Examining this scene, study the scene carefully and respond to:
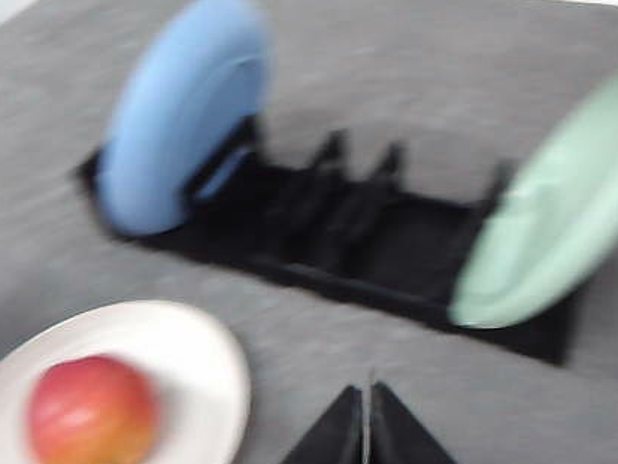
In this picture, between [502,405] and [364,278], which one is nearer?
[502,405]

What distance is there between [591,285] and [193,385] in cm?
29.3

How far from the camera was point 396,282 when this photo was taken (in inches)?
20.12

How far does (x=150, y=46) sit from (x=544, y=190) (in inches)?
22.02

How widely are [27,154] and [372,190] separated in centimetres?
41.1

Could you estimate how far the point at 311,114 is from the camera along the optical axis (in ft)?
2.296

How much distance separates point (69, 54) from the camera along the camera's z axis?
0.887 metres

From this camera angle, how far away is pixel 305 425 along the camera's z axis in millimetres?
443

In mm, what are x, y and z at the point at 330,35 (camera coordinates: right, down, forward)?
(26, -233, 805)

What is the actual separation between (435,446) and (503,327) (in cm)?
37.7

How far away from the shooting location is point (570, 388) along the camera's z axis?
1.385 ft

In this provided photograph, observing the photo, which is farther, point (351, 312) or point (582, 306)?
point (351, 312)

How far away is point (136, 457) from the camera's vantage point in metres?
0.430

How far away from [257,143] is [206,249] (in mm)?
111

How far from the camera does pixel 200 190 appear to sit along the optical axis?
549 millimetres

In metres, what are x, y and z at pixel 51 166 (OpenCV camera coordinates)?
(-0.261, -0.067, 0.715)

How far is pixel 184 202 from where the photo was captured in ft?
1.748

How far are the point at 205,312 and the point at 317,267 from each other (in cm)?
9.3

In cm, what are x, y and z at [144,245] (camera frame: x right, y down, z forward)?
(-14.1, 1.2, 59.3)

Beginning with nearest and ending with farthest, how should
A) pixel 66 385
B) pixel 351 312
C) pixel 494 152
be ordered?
pixel 66 385 < pixel 351 312 < pixel 494 152

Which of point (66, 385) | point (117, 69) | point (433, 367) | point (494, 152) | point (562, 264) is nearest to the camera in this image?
point (562, 264)

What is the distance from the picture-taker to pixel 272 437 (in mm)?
442

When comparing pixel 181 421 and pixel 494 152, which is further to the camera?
pixel 494 152
